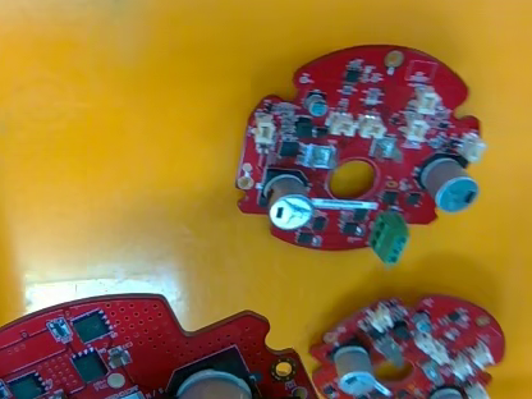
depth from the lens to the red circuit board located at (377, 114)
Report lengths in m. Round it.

0.18 m

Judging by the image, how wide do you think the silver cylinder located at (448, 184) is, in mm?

15 mm

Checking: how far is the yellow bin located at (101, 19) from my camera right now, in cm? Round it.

17 cm

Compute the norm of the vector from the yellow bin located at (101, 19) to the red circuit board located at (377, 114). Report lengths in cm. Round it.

10 cm

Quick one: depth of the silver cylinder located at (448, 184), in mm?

184 mm

